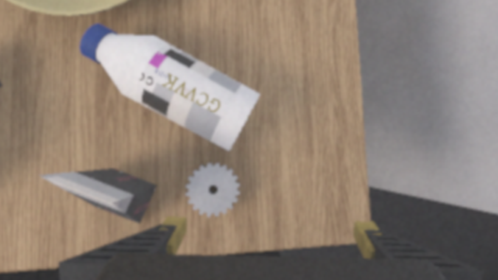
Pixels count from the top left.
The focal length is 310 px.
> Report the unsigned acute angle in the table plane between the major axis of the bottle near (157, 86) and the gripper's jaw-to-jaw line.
26°
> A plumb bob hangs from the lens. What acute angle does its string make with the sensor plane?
85°
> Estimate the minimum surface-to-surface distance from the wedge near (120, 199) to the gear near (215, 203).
28mm
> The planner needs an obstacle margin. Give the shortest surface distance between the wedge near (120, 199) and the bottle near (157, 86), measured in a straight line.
57mm
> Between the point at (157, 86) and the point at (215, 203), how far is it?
108mm
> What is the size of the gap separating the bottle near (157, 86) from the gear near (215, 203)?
14mm
